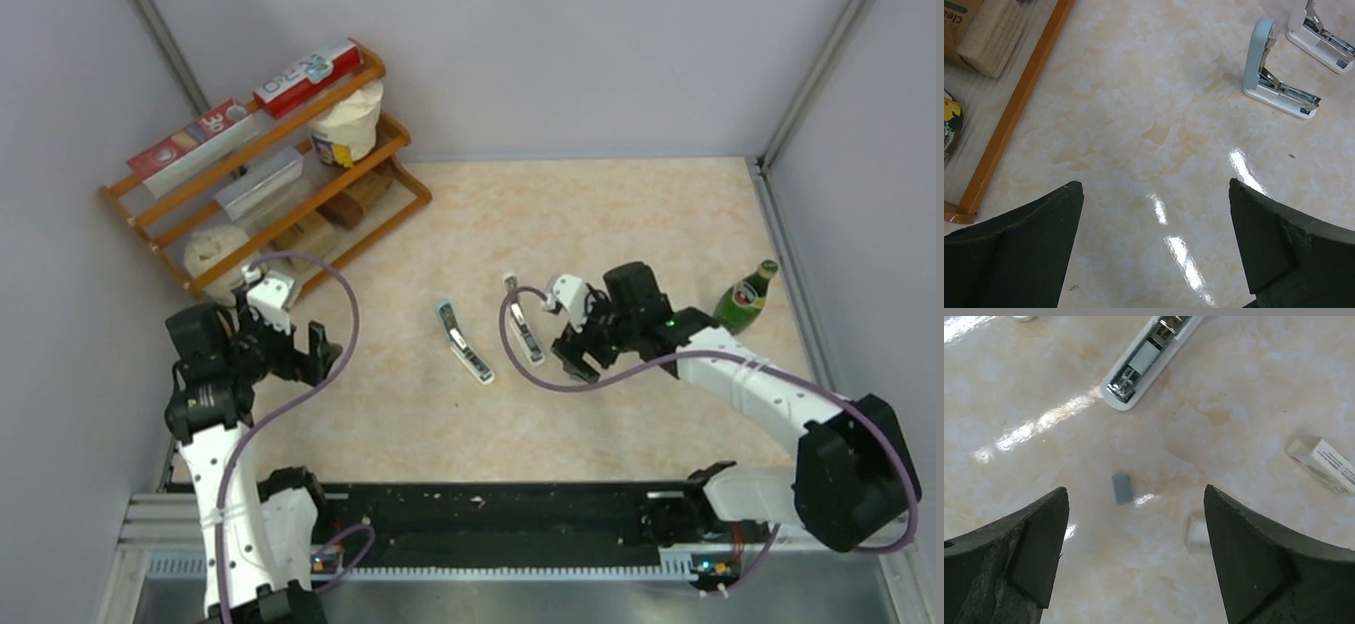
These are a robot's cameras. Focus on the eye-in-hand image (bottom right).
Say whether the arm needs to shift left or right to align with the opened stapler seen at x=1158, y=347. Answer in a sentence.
From the hand's current position, the opened stapler seen at x=1158, y=347 is to the right.
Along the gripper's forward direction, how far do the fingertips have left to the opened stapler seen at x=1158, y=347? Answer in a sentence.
The opened stapler seen at x=1158, y=347 lies ahead of the gripper tips, along the gripper axis, by 98 mm.
